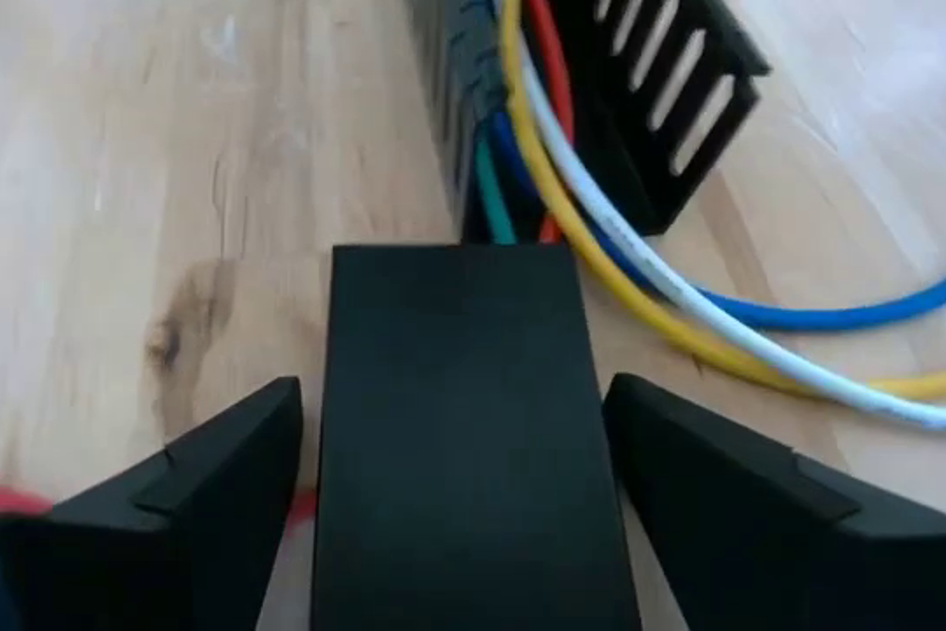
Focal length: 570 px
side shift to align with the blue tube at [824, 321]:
Right 7.7 centimeters.
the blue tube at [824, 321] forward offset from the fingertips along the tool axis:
1.7 centimeters.
